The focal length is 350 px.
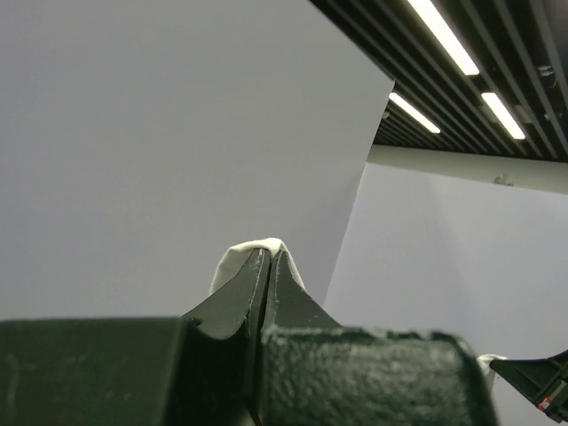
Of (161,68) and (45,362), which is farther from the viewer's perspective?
(161,68)

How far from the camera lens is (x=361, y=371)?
3.0 centimetres

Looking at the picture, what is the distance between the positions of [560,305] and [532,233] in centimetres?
15.2

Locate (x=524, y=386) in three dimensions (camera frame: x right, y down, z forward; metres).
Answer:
(0.325, 0.230, 0.461)

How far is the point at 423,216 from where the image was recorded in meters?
0.917

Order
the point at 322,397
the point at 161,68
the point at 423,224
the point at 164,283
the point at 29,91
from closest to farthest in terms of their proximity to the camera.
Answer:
the point at 322,397 → the point at 29,91 → the point at 161,68 → the point at 164,283 → the point at 423,224

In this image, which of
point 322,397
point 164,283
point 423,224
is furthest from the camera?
point 423,224

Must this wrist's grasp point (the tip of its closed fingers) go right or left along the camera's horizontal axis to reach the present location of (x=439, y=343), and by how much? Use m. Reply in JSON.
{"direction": "right", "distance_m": 0.020}

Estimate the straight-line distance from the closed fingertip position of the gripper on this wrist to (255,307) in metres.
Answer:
0.064

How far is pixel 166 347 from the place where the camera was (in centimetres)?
3.3

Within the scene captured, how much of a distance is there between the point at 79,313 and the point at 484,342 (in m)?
0.843

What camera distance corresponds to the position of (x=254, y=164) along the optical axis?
77.1 centimetres

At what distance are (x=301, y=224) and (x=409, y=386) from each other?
2.939 feet

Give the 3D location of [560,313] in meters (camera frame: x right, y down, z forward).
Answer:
(0.556, 0.198, 0.686)

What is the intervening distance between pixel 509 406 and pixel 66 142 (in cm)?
96.4

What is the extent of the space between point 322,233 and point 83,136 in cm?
64.2

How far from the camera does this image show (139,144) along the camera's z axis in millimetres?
604

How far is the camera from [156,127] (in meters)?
0.614

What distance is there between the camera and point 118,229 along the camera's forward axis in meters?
0.633

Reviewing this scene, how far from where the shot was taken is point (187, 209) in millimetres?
707

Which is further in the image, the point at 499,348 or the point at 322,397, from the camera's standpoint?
the point at 499,348

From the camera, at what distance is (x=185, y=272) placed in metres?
0.751

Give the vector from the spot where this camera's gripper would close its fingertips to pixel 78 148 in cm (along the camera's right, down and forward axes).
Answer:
(-31.4, -12.1, 39.7)

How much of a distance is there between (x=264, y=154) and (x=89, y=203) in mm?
364

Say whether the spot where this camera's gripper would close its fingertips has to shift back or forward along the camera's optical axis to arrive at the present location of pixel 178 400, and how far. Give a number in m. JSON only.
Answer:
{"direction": "back", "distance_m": 0.113}

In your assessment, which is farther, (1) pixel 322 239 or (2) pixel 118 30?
(1) pixel 322 239

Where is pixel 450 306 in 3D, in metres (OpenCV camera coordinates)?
(0.409, 0.222, 0.838)
